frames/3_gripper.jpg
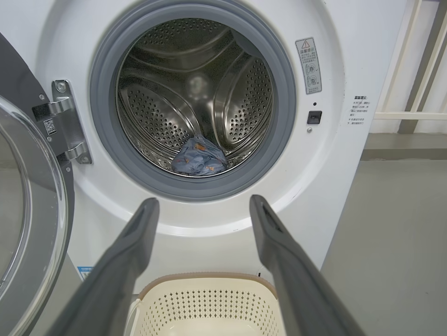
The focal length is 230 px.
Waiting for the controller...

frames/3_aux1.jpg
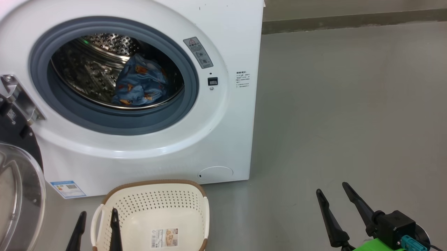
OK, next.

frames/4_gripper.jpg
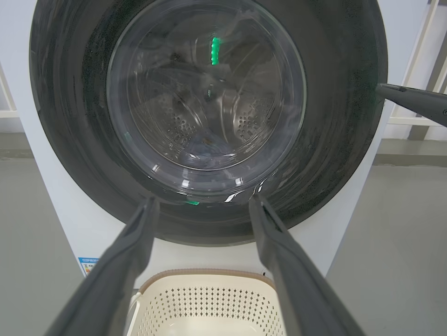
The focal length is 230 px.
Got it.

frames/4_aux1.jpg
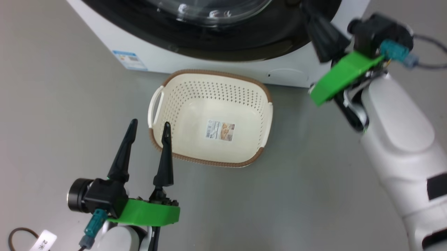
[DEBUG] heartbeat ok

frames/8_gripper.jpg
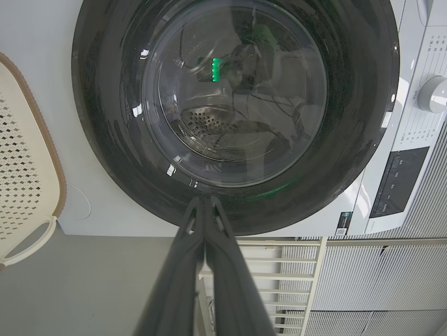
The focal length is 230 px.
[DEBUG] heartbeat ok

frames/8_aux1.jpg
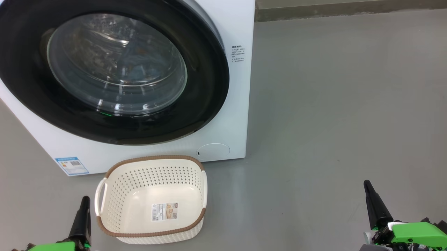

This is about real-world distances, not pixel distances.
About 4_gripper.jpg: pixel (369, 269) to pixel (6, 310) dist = 92 cm
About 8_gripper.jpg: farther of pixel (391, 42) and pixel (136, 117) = pixel (136, 117)
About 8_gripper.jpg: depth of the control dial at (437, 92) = 32 cm
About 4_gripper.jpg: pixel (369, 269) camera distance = 63 cm
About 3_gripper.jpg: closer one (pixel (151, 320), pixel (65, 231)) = pixel (65, 231)
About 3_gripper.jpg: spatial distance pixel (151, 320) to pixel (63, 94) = 45 cm
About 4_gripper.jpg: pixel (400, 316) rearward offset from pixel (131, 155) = 14 cm
